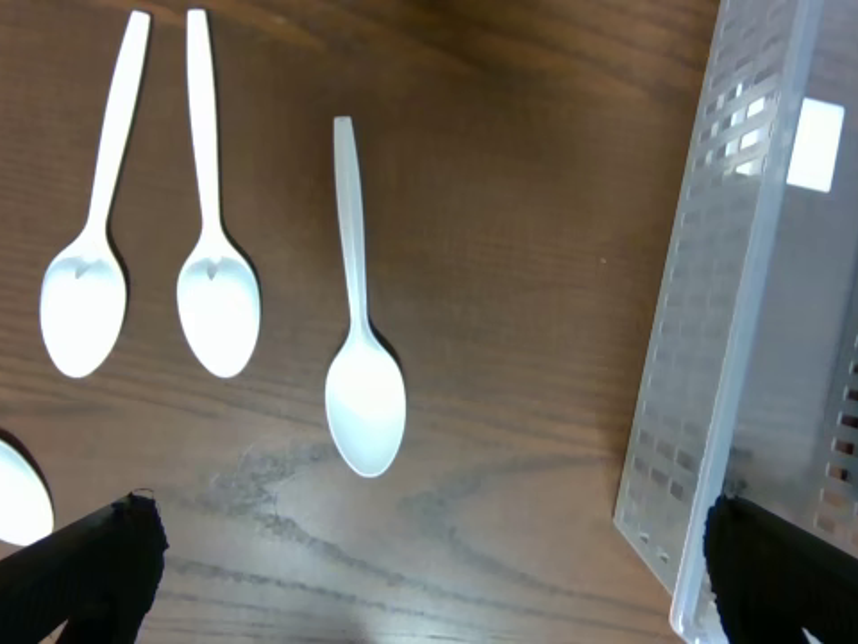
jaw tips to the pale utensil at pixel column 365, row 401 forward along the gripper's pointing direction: 16.5 centimetres
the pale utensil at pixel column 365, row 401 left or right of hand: left
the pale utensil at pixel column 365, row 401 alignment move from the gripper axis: 3.0 centimetres to the left and 8.5 centimetres down
